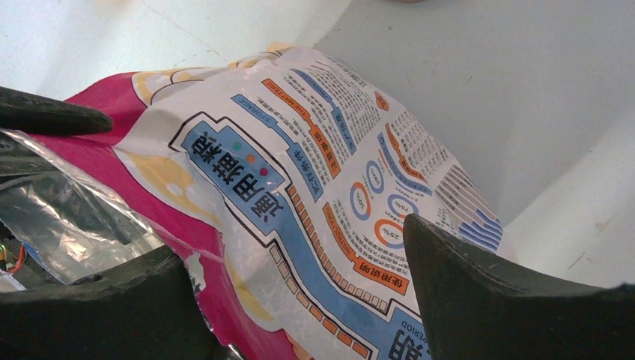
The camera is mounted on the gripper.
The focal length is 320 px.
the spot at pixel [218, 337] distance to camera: 11.3 centimetres
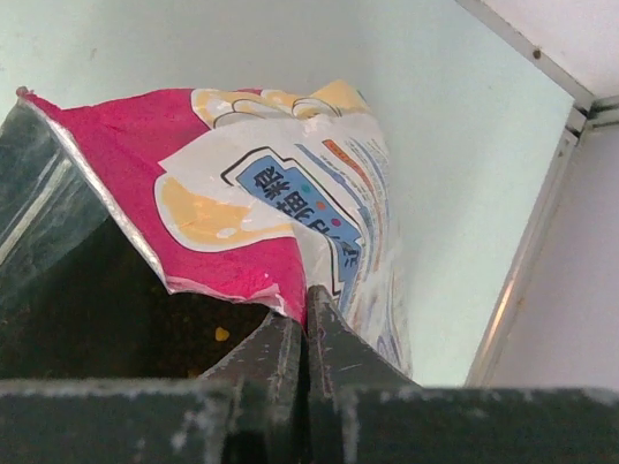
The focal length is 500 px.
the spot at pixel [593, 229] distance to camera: 58.5 centimetres
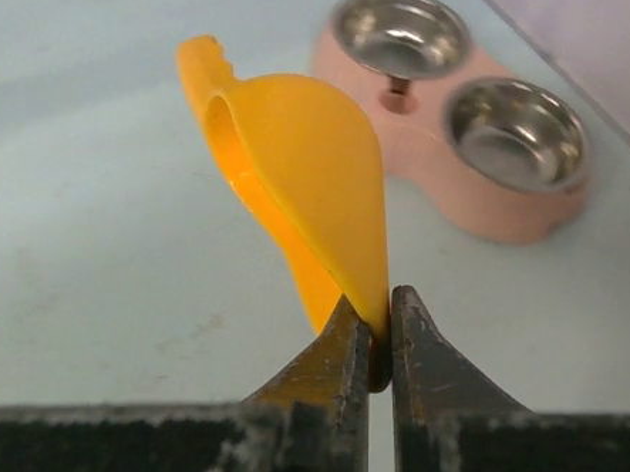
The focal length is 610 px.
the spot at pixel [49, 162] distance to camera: 51.9 centimetres
